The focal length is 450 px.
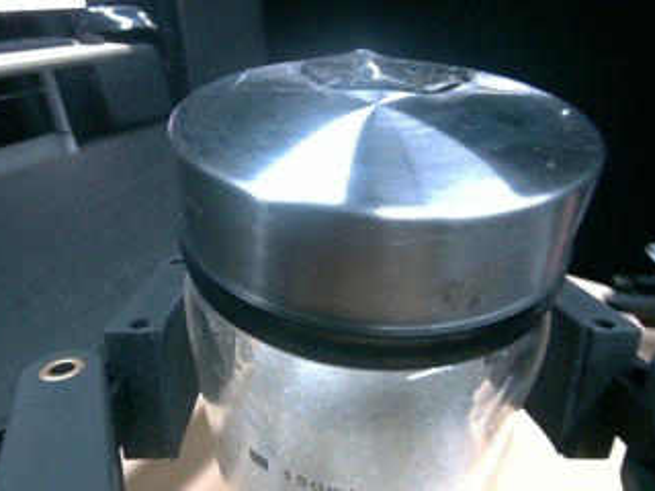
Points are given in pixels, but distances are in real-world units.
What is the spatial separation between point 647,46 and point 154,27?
223.5cm

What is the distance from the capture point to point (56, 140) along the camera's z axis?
185.0cm

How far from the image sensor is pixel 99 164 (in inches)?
79.62

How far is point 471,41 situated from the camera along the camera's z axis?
2.473 feet

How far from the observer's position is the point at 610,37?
62.9cm

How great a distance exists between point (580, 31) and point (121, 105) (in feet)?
6.78

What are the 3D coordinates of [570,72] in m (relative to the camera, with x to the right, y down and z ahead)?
(0.361, -0.258, 0.674)

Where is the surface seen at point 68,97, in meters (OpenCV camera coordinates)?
(-1.193, -0.683, 1.985)

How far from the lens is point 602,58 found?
0.64 meters

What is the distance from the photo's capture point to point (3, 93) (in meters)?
1.71

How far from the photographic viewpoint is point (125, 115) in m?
2.17

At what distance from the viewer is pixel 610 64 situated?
638mm

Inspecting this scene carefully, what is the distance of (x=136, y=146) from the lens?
2216mm

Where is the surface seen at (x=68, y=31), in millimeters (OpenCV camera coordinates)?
(-1131, -934, 1880)
